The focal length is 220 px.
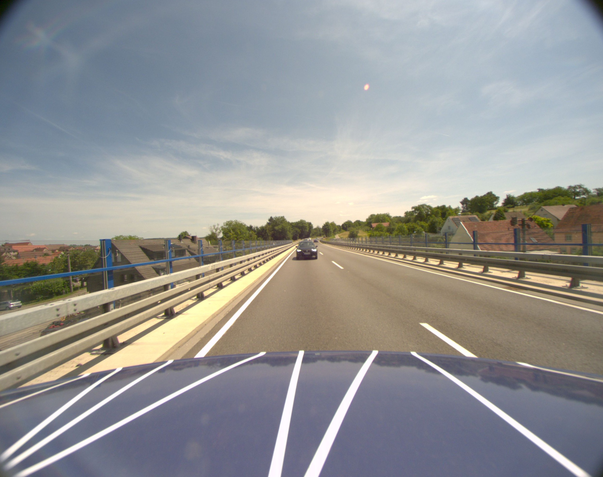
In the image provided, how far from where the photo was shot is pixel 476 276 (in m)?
8.30

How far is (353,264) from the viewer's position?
47.6ft

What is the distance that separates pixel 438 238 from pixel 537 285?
70.7m

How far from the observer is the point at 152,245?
35.3 metres

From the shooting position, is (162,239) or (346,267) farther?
(162,239)

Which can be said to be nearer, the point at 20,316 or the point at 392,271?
the point at 392,271

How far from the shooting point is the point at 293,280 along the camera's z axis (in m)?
9.22

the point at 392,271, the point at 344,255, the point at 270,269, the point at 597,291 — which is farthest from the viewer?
the point at 344,255

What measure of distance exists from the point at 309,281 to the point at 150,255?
3364cm

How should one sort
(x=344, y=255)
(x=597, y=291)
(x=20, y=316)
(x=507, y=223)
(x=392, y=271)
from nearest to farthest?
(x=597, y=291) < (x=392, y=271) < (x=344, y=255) < (x=20, y=316) < (x=507, y=223)

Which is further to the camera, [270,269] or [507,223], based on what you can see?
[507,223]

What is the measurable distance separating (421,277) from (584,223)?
62.7 m

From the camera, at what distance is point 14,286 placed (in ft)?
146

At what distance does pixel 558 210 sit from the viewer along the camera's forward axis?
77.5m

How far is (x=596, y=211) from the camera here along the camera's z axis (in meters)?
43.3

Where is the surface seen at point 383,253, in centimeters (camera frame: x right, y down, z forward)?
(714, 129, 1882)

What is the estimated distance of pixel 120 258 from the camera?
100 feet

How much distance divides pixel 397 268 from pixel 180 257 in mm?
37578

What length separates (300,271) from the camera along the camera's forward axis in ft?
39.4

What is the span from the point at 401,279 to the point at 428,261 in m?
4.47

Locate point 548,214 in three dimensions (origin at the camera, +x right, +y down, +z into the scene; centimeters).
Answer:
(8775, -867, 7734)

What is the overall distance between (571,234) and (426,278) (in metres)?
62.4

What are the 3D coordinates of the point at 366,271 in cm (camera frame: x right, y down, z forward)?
(336, 170, 1128)
